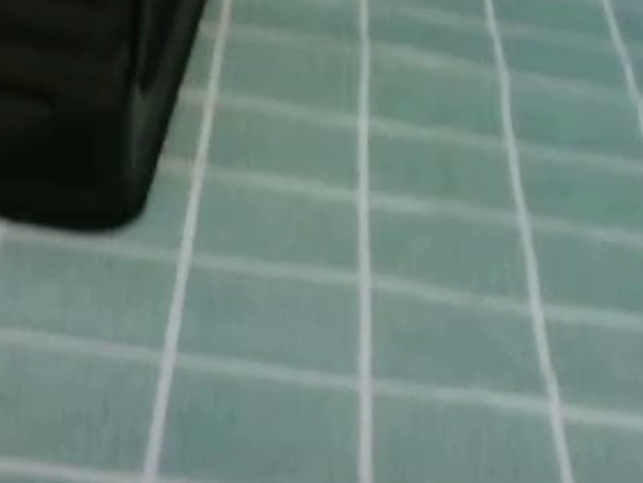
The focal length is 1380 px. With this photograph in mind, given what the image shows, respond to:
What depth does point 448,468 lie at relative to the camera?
31.0cm

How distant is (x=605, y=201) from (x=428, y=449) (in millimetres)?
117

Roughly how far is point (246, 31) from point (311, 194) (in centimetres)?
7.8

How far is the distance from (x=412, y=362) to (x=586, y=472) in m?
0.048

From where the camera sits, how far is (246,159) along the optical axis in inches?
14.93

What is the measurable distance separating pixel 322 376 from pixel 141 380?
4.2 cm

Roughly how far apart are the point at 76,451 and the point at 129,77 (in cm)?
9.6

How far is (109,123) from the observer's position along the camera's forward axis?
33.5 cm

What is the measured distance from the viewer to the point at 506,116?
420 mm

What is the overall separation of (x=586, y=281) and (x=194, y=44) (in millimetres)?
138

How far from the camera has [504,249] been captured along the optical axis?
37.2 cm

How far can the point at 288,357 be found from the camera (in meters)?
0.326

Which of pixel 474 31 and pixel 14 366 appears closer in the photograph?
pixel 14 366

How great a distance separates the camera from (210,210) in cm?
36.0

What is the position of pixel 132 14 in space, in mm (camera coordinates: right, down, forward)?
(-46, -56, 338)

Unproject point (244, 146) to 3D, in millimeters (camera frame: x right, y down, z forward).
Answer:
(-21, -27, 384)

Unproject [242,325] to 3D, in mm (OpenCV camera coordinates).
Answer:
(-19, 20, 331)

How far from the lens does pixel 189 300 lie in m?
0.334

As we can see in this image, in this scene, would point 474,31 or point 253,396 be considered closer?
point 253,396

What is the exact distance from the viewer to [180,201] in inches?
14.18

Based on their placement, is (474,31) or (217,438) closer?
(217,438)
